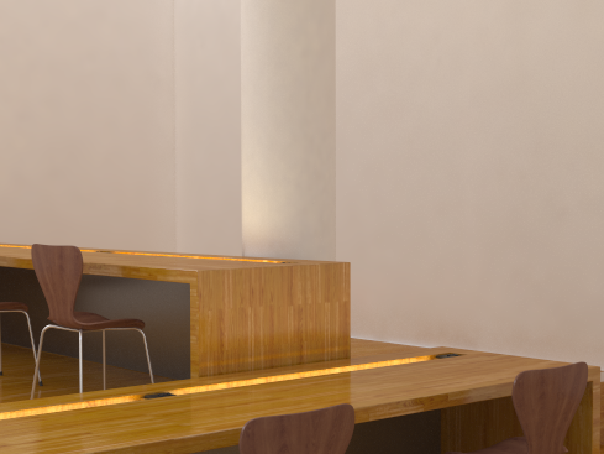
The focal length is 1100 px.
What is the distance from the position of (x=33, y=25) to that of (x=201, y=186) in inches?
65.2

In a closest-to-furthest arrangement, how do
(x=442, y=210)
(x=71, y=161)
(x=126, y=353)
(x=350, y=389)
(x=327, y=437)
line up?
(x=327, y=437) < (x=350, y=389) < (x=126, y=353) < (x=442, y=210) < (x=71, y=161)

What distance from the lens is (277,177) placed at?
4.80m

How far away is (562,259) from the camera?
5763mm

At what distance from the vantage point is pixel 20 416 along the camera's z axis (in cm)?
323

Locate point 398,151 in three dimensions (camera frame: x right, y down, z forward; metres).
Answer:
(0.57, -0.45, 6.59)

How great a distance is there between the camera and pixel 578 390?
3.66 metres

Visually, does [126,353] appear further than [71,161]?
No

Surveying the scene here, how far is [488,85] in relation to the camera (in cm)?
610

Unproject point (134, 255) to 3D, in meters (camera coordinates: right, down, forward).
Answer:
(-0.77, 0.13, 5.00)

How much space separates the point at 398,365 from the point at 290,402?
883 millimetres

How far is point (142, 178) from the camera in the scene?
8.07m

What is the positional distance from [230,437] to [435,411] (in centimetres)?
185

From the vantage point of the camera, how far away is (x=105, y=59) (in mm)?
7838

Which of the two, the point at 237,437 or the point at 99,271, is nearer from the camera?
the point at 237,437

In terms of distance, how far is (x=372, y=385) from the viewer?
3720 mm

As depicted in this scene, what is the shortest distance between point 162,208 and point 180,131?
592 millimetres

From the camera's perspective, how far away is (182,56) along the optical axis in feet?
26.8

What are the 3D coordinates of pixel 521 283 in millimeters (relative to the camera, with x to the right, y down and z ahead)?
(1166, 305, 5953)

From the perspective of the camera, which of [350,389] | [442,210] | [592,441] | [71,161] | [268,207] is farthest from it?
[71,161]

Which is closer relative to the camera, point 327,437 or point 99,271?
point 327,437

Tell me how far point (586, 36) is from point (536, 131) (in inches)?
21.3

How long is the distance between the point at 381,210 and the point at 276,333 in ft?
8.80
